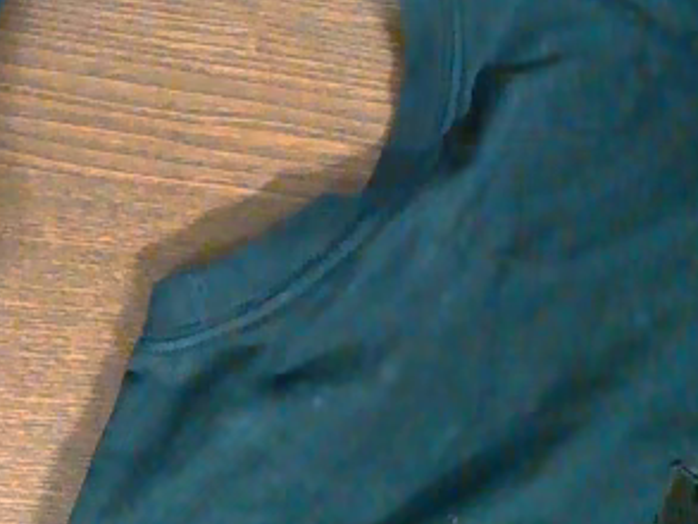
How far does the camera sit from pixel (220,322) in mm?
251 millimetres
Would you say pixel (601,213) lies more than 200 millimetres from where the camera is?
yep
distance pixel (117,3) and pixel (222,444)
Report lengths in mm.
157 millimetres
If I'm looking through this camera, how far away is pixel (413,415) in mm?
261 millimetres
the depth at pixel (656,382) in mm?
279 millimetres
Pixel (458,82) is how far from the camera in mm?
276 millimetres
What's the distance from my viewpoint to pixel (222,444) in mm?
246 millimetres
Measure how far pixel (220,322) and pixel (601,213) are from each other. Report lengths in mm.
142 millimetres
